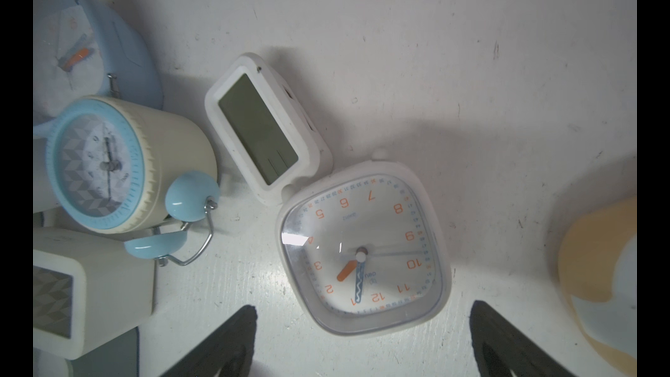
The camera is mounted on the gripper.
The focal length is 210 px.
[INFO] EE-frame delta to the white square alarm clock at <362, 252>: 1.1 centimetres right, 0.4 centimetres up, 3.4 centimetres forward
